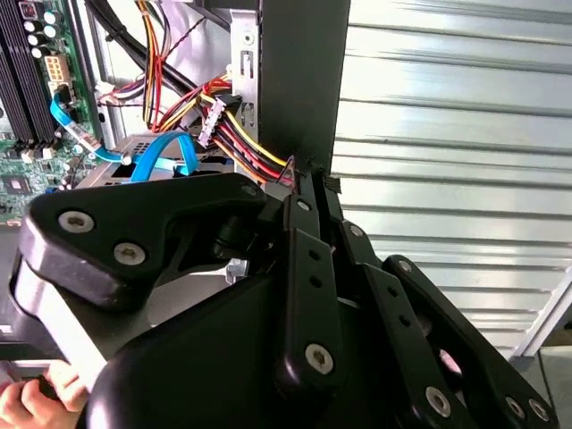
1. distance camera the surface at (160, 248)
7.5 cm.
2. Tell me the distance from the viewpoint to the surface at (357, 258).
Maybe 11.2 cm.
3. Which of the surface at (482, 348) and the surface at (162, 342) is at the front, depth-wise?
It's the surface at (162, 342).
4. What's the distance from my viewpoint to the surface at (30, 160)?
Close to 31.3 cm.
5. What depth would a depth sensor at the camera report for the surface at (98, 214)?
Approximately 7.4 cm.
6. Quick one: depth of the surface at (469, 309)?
Close to 49.2 cm.
